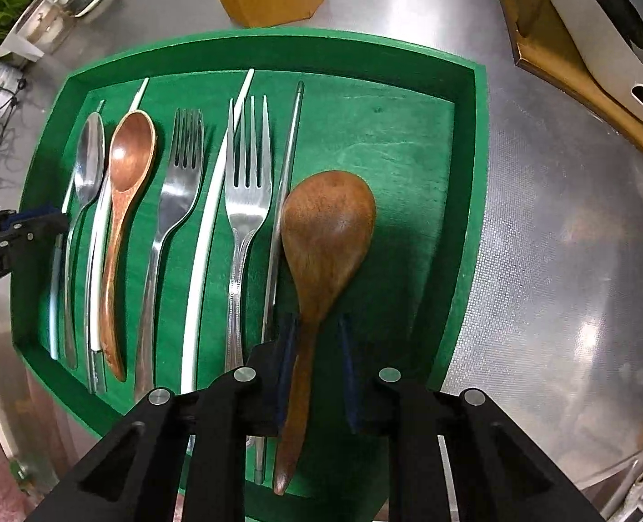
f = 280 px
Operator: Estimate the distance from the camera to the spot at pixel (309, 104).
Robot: Approx. 13.6 cm
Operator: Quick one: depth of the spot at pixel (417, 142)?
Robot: Approx. 13.0 cm
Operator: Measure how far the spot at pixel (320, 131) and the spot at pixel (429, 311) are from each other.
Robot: Approx. 10.5 cm
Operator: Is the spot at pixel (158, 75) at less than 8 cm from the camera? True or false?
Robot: False
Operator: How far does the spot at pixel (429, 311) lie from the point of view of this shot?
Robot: Approx. 12.1 cm
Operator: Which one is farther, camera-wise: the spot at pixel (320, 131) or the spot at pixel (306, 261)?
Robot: The spot at pixel (320, 131)
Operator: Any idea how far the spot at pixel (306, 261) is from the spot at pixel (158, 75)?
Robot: Approx. 18.2 cm
